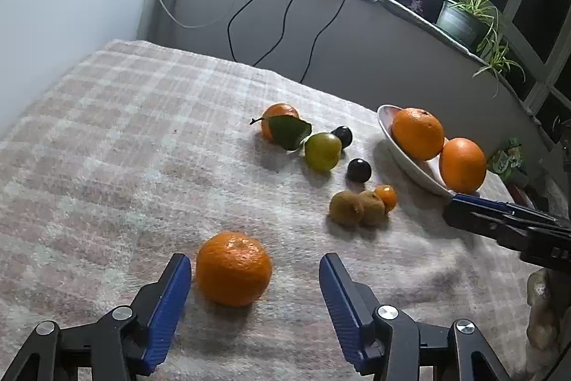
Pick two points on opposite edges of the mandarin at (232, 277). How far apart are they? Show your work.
True size ≈ 3.9 cm
Edges: (230, 306), (237, 232)
Size in the image = √((237 - 230)² + (306 - 232)²) = 74 px
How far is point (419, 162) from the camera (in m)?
0.328
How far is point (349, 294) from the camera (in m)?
0.087
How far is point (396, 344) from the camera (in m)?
0.060
